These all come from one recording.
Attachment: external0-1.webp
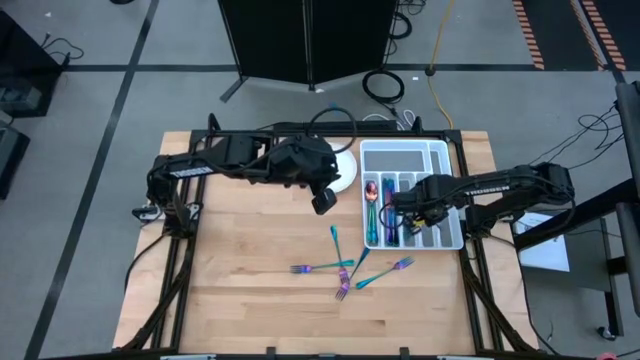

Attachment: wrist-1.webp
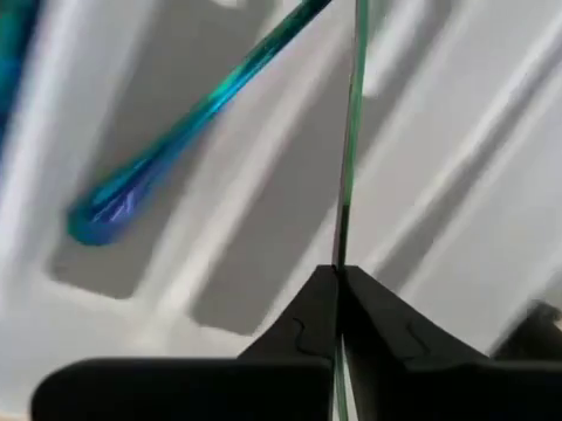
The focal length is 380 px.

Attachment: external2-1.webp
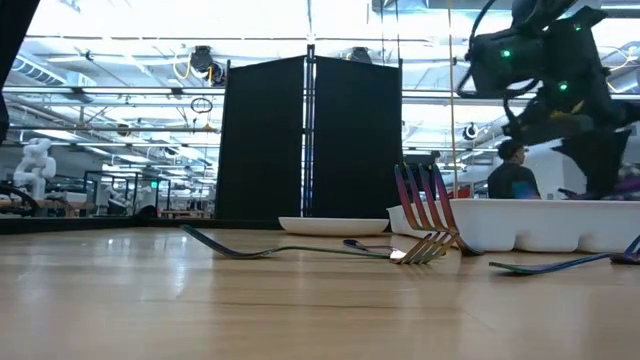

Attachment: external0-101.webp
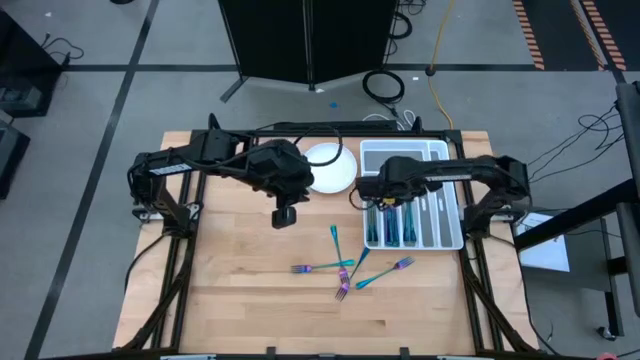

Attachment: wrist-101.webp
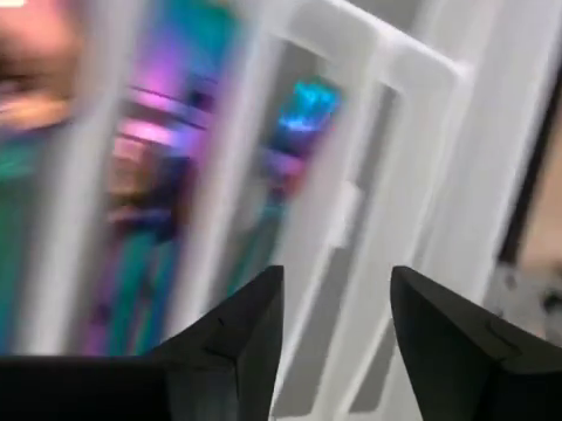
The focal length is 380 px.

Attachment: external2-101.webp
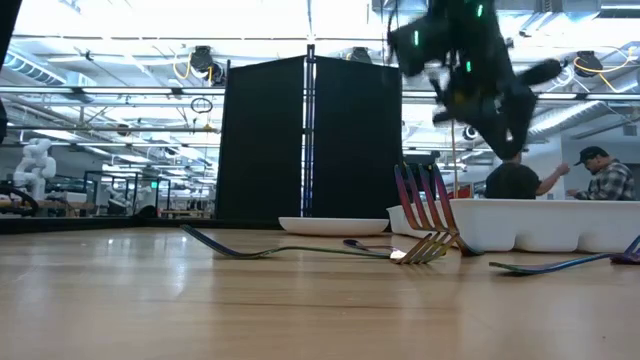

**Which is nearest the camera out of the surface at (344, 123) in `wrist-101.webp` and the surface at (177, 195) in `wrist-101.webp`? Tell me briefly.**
The surface at (177, 195) in `wrist-101.webp` is closer to the camera.

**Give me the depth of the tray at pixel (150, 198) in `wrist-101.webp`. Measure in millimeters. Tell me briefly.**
About 194 mm.

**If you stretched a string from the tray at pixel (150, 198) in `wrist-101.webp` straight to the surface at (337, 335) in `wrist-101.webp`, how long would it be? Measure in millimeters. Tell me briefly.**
Somewhere around 160 mm.

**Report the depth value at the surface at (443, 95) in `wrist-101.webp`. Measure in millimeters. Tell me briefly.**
Roughly 223 mm.

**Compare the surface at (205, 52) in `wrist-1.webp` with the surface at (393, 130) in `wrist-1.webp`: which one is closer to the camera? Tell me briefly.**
Pretty sure it's the surface at (205, 52) in `wrist-1.webp`.

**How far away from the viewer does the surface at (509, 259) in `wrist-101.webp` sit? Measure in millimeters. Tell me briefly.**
Maybe 323 mm.

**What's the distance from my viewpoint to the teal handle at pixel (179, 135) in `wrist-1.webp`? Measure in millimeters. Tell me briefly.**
Looks like 143 mm.

